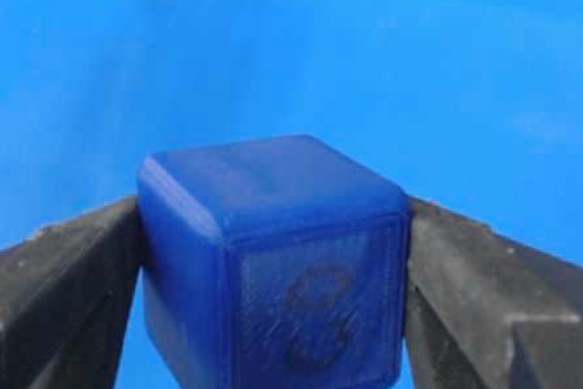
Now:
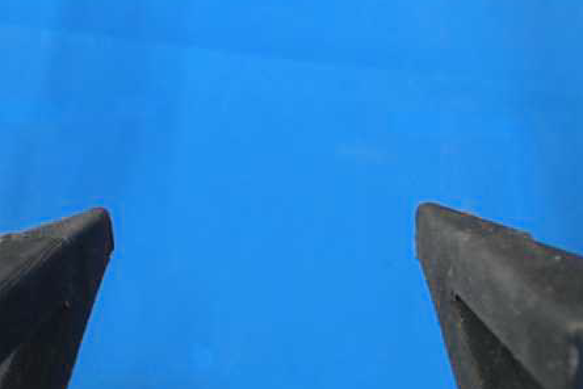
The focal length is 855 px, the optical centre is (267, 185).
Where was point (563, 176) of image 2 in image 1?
out of view
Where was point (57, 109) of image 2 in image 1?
[152, 23]
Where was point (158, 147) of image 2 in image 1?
[271, 85]
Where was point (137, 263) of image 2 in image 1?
hidden
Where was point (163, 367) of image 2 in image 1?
out of view
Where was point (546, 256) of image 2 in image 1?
on the gripper
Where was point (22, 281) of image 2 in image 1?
on the gripper
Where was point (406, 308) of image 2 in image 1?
out of view
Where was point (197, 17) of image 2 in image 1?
out of view
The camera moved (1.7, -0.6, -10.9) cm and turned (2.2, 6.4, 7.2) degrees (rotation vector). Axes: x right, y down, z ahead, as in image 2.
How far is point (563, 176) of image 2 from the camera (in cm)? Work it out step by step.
Match in image 1: out of view, so can't triangulate
Depth ≈ 51.3 cm
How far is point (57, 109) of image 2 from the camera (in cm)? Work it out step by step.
Match in image 1: (152, 23)
Lens distortion: small
Without the rotation = (152, 23) rotated by (-2.2, -6.4, -7.2) degrees = (36, 75)
Parallax in y = 75 − 109 = -34 px
Pixels from centre = 75 − 185 = -110 px
Depth = (focal length × move down − pixels from centre × move ahead) ÷ parallax = (855 × (-0.6) − (-110) × (-10.9)) ÷ (-34) = (-513 − 1199) ÷ (-34) = -1712 ÷ (-34) = 50.4 cm
